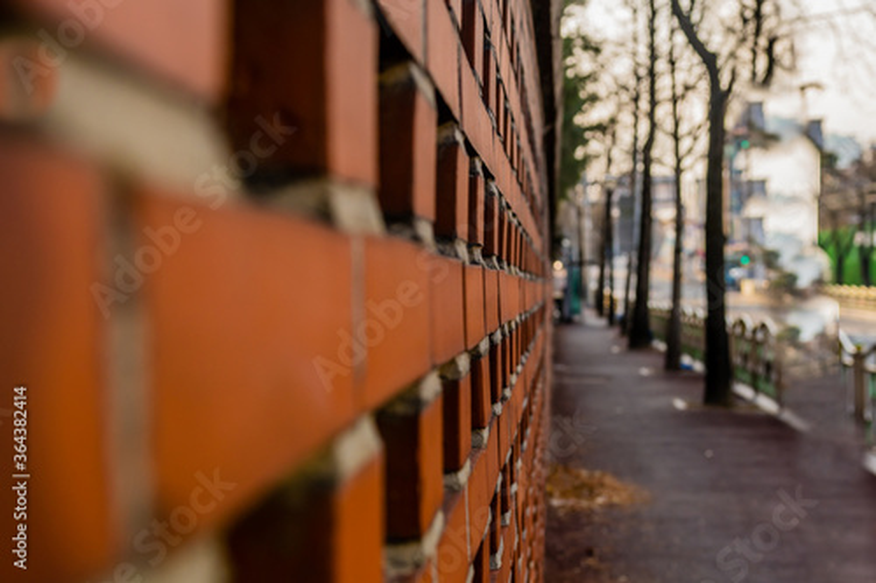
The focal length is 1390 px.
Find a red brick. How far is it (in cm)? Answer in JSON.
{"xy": [246, 345], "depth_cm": 27.1}
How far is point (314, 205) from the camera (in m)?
0.275
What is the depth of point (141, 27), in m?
0.268
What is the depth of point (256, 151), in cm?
27.4
